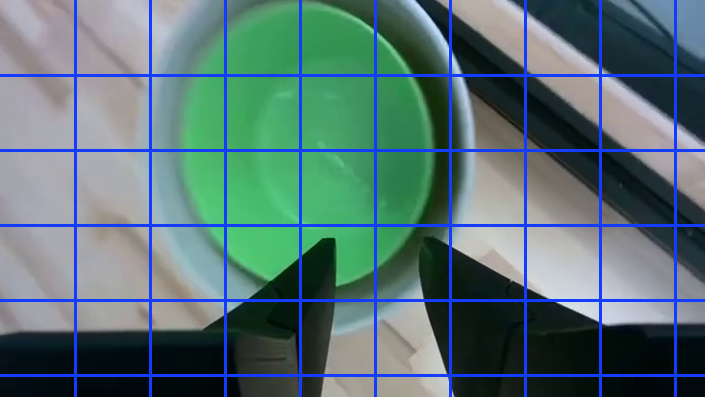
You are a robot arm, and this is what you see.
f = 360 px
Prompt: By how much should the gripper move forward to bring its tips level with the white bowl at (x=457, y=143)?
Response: 2.3 cm.

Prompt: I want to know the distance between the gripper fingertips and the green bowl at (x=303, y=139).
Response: 10.7 cm.

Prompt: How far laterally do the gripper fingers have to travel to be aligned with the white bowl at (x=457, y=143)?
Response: Right 2.5 cm.

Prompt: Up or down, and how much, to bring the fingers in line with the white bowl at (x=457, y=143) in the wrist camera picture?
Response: Up 3.1 cm.

